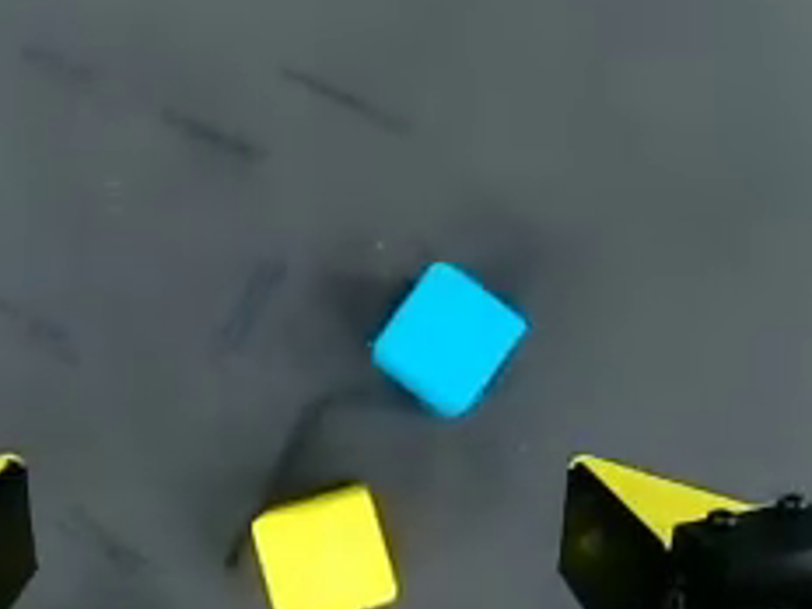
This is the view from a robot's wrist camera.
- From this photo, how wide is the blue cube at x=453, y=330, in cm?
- 3.1 centimetres
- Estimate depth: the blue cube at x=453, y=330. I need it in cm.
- 18.8 centimetres
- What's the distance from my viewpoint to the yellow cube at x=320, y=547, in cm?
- 17.0 centimetres
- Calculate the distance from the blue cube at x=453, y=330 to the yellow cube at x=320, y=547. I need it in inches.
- 2.6 inches
